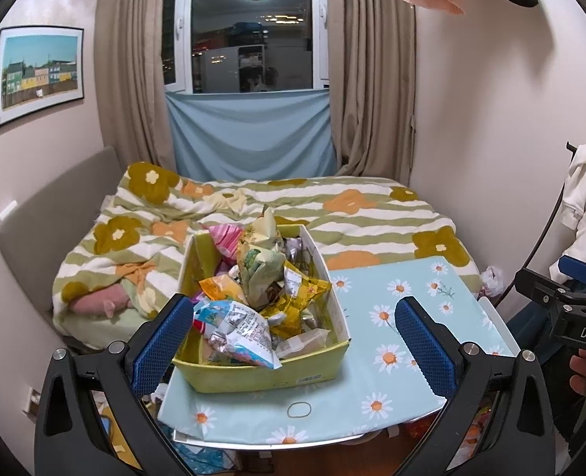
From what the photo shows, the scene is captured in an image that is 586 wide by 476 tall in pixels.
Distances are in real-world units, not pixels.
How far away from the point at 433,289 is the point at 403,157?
51.56 inches

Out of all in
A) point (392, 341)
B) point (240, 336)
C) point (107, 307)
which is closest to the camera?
point (240, 336)

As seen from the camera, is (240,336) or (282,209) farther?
(282,209)

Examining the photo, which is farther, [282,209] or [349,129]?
[349,129]

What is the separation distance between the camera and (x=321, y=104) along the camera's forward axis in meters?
1.483

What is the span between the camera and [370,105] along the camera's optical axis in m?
1.288

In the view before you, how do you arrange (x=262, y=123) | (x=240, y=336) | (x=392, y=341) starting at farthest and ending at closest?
(x=262, y=123), (x=392, y=341), (x=240, y=336)

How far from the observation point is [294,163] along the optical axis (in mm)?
1730

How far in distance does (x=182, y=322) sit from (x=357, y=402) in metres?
0.353

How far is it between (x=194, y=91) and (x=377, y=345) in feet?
5.765

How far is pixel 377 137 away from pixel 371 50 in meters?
0.609

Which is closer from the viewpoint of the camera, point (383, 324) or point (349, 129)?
point (383, 324)

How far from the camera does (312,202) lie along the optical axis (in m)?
1.253

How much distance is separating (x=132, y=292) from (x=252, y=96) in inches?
54.28

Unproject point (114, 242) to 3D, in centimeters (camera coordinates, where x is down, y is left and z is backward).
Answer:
(2.7, 80.2, -86.2)

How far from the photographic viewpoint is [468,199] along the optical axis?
1.024 metres

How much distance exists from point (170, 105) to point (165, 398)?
1.701 meters

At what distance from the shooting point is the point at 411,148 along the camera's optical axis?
4.832 feet

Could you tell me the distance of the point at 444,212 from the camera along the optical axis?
4.113 ft

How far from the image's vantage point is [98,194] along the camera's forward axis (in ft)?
3.447

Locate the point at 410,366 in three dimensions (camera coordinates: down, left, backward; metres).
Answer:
(0.238, -0.215, -0.357)

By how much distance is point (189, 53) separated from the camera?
114.9 centimetres

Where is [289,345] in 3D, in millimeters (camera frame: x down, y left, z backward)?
(153, 5, -317)
